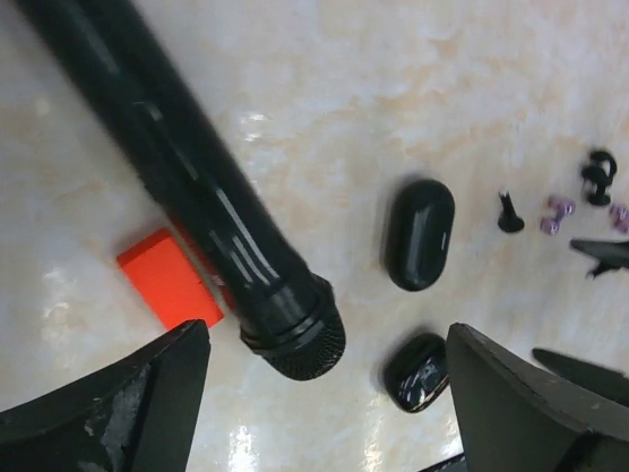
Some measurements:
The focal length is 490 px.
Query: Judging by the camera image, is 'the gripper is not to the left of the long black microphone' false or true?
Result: true
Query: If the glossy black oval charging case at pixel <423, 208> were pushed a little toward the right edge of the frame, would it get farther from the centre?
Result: yes
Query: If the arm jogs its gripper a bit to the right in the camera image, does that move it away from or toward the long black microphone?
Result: away from
